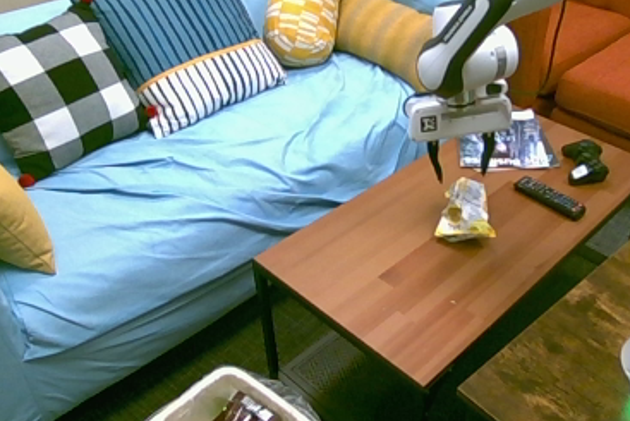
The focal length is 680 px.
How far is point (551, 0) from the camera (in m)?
0.947
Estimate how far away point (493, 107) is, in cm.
127.2
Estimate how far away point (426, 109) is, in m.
1.250
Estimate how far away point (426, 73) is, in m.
1.090
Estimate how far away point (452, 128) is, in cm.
127.6
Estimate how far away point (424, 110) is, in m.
1.251
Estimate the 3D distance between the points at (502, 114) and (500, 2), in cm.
36.0
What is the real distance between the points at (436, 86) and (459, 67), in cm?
5.3
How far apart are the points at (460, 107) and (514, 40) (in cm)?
17.4
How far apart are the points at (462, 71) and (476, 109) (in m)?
0.210
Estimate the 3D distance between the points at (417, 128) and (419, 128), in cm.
0.3
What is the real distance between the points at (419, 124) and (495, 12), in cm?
34.6
